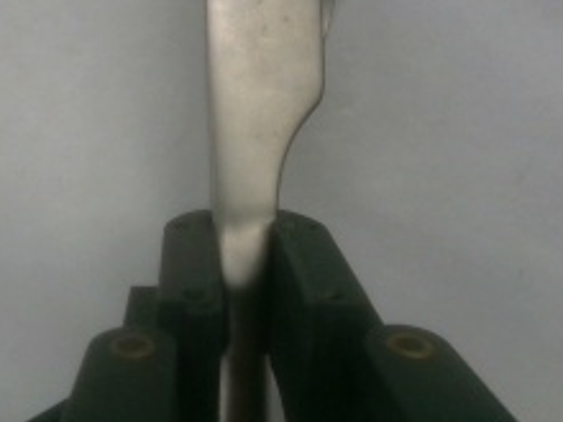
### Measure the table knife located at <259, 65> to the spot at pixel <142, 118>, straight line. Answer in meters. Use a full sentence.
The straight-line distance between the table knife located at <259, 65> and the spot at pixel <142, 118> is 0.043 meters.

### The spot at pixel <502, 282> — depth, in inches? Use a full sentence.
The spot at pixel <502, 282> sits 5.3 inches from the camera.

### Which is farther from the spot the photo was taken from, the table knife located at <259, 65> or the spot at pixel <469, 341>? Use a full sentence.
Comparing how far the table knife located at <259, 65> and the spot at pixel <469, 341> are from the camera, the farther is the spot at pixel <469, 341>.

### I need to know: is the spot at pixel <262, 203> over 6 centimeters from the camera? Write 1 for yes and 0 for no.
1

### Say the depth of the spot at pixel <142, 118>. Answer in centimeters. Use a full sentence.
From the viewpoint of this photo, the spot at pixel <142, 118> is 12.5 centimeters away.

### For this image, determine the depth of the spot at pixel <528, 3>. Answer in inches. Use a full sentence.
Relative to the camera, the spot at pixel <528, 3> sits at a depth of 5.5 inches.

